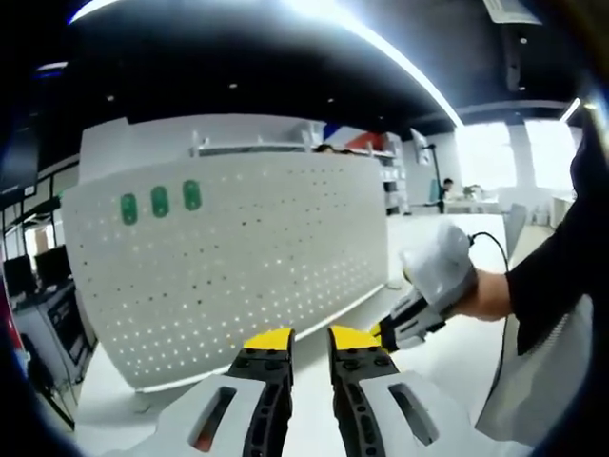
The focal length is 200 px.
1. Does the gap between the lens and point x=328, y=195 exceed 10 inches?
yes
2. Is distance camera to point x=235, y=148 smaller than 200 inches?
yes
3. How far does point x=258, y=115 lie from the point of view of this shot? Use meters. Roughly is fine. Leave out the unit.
2.74
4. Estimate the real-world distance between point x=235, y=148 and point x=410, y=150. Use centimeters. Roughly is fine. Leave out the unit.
456
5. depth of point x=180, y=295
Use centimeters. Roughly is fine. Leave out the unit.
25
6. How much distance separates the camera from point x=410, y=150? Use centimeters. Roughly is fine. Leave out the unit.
461
